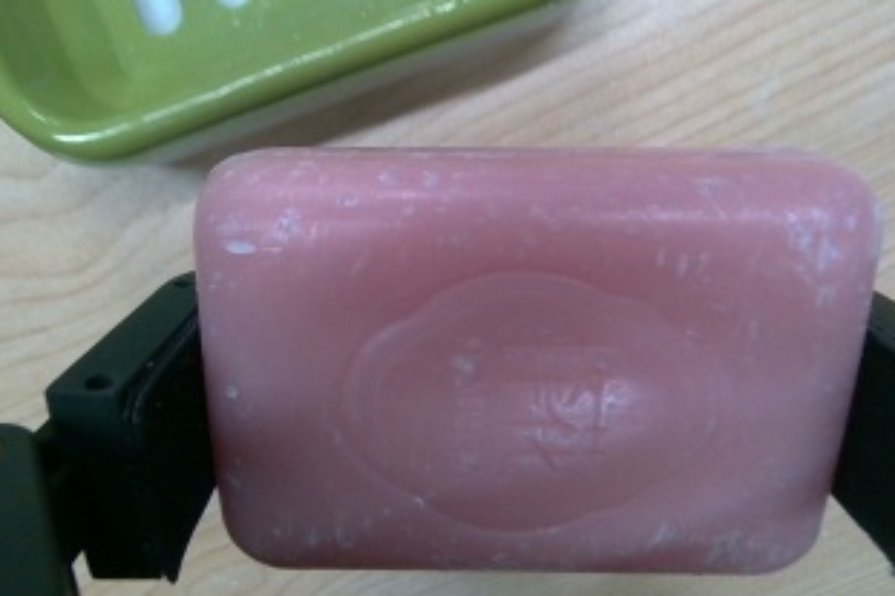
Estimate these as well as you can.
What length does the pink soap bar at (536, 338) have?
7.3 centimetres

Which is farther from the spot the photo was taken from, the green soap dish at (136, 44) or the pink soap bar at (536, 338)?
the green soap dish

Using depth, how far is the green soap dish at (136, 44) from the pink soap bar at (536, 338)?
11.7 centimetres

